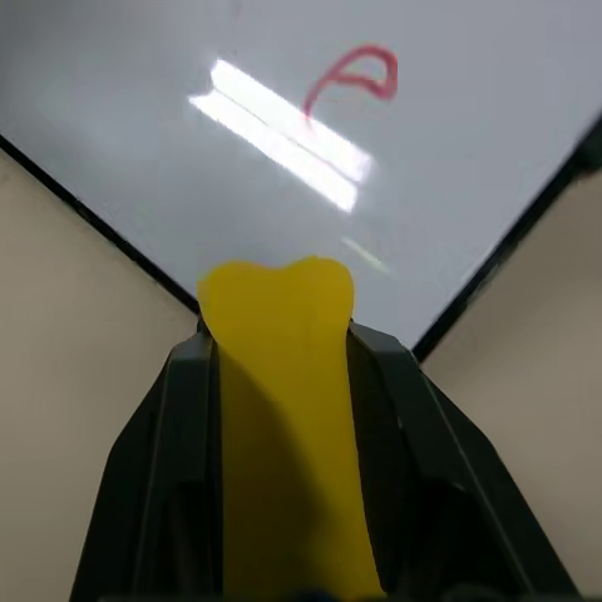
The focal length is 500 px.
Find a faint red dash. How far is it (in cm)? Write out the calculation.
Pixel: (385, 88)
Endpoints: (311, 88), (397, 67)
Apparent span = √((397 − 311)² + (88 − 67)²) = 89 px
True span ≈ 2.7 cm
Distance = focal length × true span / apparent span = 500 × 2.7 / 89 = 15.2 cm
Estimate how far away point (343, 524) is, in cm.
8.0
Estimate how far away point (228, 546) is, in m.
0.08
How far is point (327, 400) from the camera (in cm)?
8.8
